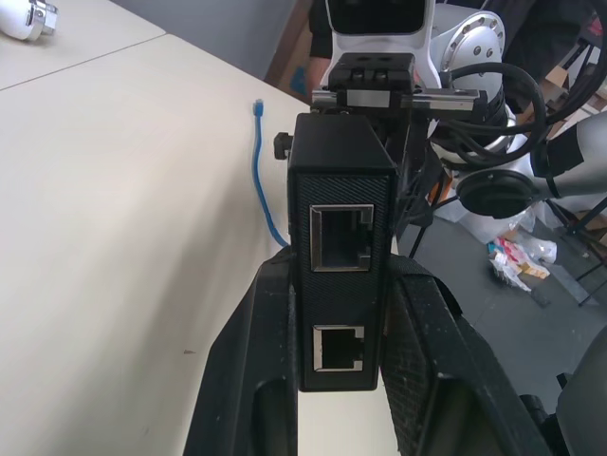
Less than 140 mm between the lens and the small black box near 345,190?
Answer: Yep.
If I'm looking through this camera, how far away is the surface at 365,220? Measure in mm.
Answer: 77 mm.
What's the camera depth reading for the surface at 330,300? Measure in mm.
Answer: 81 mm.
Roughly how much farther back than the surface at 415,405 is the surface at 416,114? Measure in mm.
Answer: 91 mm.
what is distance between the surface at 415,405 and the small black box near 345,190
Measure in mm.
Answer: 41 mm.
Can you tell me which is farther away, the surface at 21,315 or the surface at 387,272?
Answer: The surface at 21,315.
What distance is the surface at 413,266 from the camera at? Measure in mm.
Answer: 82 mm.
What's the straight distance from the surface at 330,300 over to the surface at 416,114? Measure in mm.
Answer: 106 mm.
